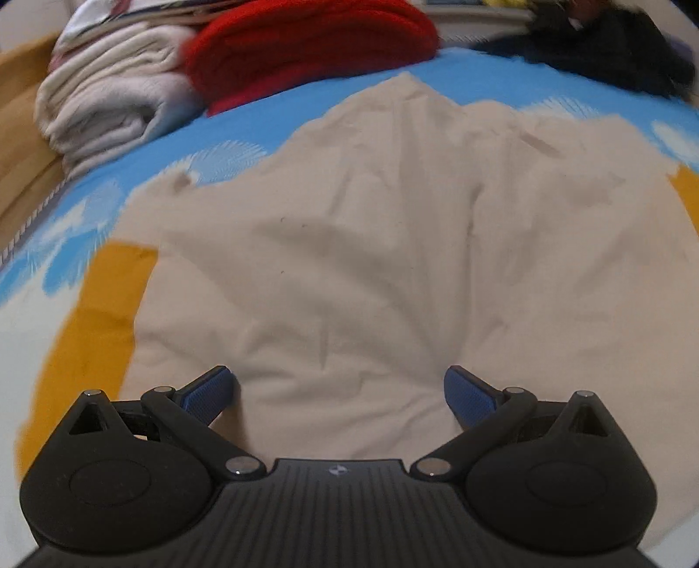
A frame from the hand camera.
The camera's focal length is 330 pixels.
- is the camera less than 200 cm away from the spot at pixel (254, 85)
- Yes
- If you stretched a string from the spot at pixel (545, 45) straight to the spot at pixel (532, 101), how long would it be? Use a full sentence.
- A straight line from the spot at pixel (545, 45) to the spot at pixel (532, 101) would be 48.7 cm long.
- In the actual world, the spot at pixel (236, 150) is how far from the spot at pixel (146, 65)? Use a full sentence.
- The straight-line distance between the spot at pixel (236, 150) and the spot at pixel (146, 65) is 51.0 cm.
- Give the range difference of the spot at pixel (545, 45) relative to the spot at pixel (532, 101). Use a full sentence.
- Taking the spot at pixel (532, 101) as the reference, the spot at pixel (545, 45) is farther away by 17.5 cm.
